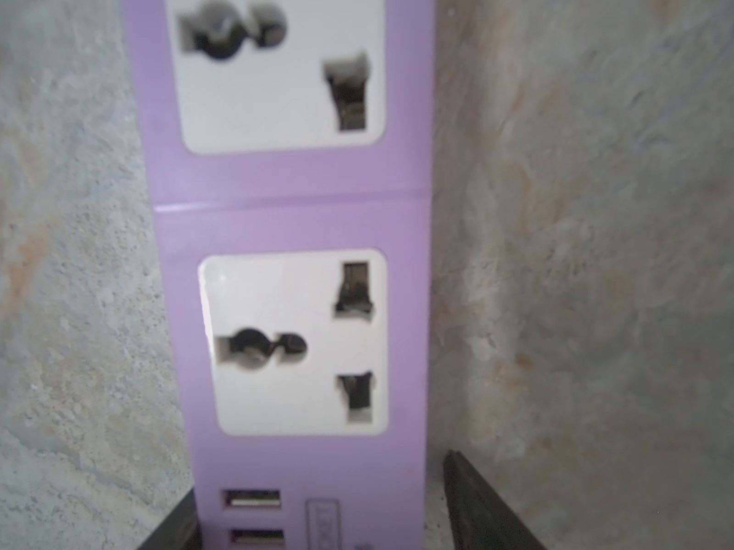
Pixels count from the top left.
- Say how far the surface at column 706, row 251 is from the surface at column 464, row 122. (Unit: centimetres) Number only.
= 7.5
- For this image, determine the depth of the surface at column 706, row 251. (Unit: centimetres) Number only.
= 9.5
- What is the Euclidean distance between the surface at column 432, row 521 and the surface at column 539, row 153? (Unit: centimetres) Number only.
= 11.0
- Could you figure out which of the surface at column 432, row 521 and the surface at column 115, row 32 is farther away?
= surface at column 432, row 521
- Not the pixel distance, the real one: how far is the surface at column 115, row 32 from the surface at column 478, row 273? (Unit: centimetres) Number only.
= 11.6
